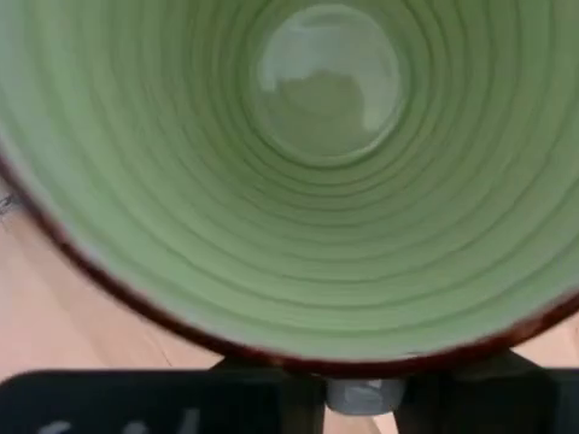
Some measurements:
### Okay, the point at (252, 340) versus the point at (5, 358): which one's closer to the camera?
point at (252, 340)

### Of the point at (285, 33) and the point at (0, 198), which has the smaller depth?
point at (285, 33)

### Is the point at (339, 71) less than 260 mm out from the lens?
Yes.

